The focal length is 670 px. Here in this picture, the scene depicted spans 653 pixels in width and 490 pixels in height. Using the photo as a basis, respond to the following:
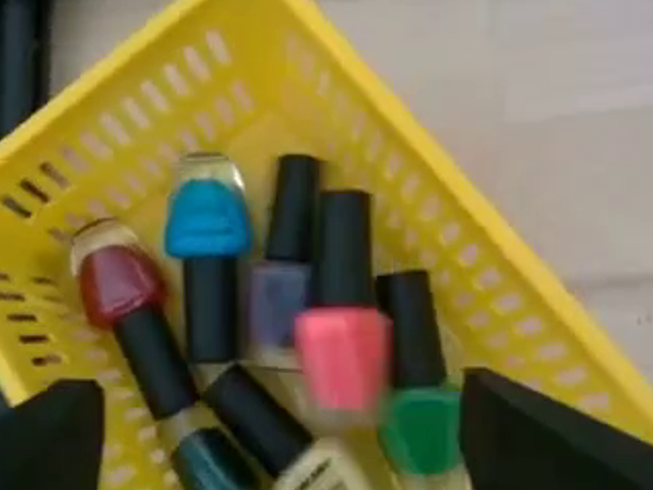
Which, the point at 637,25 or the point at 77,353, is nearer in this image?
the point at 77,353

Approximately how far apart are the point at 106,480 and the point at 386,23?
0.521 feet

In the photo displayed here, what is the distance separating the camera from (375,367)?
17.6cm

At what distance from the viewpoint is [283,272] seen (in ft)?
0.584

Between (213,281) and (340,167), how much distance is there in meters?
0.049

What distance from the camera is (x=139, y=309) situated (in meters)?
0.189

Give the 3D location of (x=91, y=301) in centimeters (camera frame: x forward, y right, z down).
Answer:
(19.0, -7.0, 1.7)

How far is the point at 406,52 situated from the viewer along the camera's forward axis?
21.6 centimetres

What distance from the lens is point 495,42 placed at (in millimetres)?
215

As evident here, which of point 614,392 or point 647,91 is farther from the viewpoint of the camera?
point 647,91

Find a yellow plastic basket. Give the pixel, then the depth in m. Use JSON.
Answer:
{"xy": [48, 206], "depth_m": 0.179}

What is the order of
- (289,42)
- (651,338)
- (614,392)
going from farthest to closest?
(651,338)
(289,42)
(614,392)

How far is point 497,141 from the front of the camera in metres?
0.209

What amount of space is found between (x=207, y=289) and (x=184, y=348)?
0.074 feet

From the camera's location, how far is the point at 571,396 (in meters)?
0.159

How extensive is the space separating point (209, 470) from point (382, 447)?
0.155ft

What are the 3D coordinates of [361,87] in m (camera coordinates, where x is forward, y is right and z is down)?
(0.153, 0.007, -0.035)

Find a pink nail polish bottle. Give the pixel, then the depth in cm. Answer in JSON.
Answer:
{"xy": [340, 355], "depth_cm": 17.5}

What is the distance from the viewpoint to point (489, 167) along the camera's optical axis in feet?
0.681
